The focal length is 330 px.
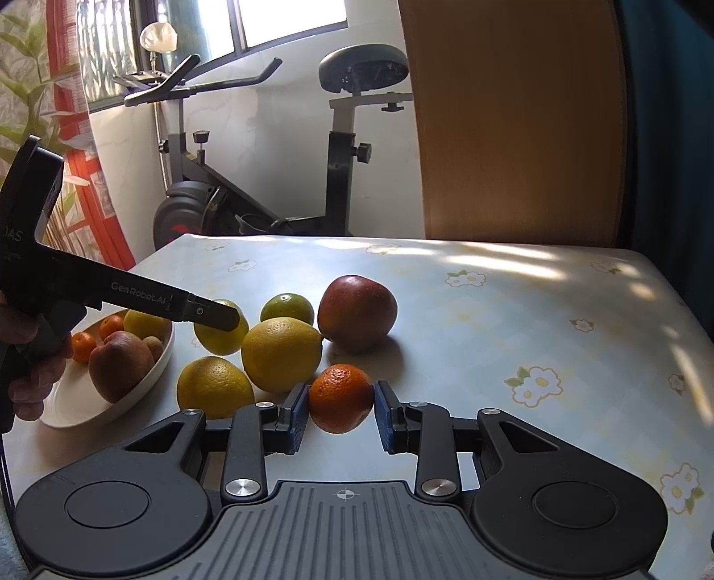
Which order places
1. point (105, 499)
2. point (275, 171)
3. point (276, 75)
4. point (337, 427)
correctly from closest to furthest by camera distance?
point (105, 499) → point (337, 427) → point (276, 75) → point (275, 171)

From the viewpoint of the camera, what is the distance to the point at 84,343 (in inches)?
12.32

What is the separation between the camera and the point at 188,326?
0.36 meters

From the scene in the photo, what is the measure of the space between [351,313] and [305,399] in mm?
134

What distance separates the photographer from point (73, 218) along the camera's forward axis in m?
0.66

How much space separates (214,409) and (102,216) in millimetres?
905

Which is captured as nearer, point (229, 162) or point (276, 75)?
point (276, 75)

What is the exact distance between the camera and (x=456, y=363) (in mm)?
250

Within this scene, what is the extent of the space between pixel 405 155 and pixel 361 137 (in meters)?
0.16

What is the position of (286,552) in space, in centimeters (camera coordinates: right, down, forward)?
(-0.9, 3.7, 4.2)

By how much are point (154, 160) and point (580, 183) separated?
5.062ft

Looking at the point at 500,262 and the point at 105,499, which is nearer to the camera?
the point at 105,499

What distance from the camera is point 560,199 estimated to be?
0.38 meters

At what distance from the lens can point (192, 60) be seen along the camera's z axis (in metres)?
0.54

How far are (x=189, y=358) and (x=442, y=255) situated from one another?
0.32 meters

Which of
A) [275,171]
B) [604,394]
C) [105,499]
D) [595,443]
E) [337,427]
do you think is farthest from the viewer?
[275,171]

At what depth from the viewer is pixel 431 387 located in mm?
235

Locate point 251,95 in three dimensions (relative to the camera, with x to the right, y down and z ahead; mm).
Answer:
(-342, -810, 1009)

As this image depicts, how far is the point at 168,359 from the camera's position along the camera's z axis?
0.948 feet

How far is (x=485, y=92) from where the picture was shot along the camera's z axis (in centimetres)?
33.9

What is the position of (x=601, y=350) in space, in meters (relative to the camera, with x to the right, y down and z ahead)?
(0.221, 0.032, 0.222)

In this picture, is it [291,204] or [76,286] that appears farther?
[291,204]

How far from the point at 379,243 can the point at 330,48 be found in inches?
33.37
